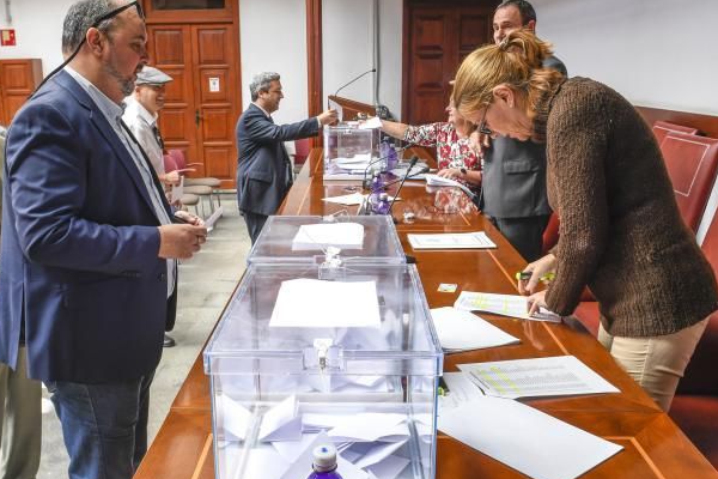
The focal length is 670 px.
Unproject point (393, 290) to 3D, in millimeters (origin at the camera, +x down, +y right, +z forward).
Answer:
(101, 67, 1325)

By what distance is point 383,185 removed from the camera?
3.62 m

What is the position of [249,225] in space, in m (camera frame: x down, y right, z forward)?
(-0.09, -0.71, 4.34)

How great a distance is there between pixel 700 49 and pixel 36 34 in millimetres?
7462

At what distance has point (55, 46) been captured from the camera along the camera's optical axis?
815cm

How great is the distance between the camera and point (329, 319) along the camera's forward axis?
3.64ft

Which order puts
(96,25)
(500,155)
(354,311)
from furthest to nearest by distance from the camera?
(500,155)
(96,25)
(354,311)

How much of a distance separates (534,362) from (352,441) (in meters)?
0.64

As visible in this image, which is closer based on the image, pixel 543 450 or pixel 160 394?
pixel 543 450

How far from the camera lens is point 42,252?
134 centimetres

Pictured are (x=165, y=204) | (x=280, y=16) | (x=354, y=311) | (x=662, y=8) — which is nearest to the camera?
(x=354, y=311)

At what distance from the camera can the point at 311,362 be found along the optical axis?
3.07 feet

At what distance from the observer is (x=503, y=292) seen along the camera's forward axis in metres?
2.05

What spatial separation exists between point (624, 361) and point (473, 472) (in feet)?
2.21

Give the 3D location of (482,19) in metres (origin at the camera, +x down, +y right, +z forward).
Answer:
(-2.61, 1.47, 8.14)

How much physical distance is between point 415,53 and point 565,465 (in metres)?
7.49

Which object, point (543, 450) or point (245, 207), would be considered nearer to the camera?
point (543, 450)

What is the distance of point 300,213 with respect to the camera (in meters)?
3.14

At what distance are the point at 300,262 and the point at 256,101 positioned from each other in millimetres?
2889

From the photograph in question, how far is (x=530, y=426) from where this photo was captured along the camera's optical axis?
128 cm

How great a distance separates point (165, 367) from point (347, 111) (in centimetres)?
319

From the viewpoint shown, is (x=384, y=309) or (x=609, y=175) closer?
(x=384, y=309)

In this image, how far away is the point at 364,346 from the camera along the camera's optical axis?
0.99 m
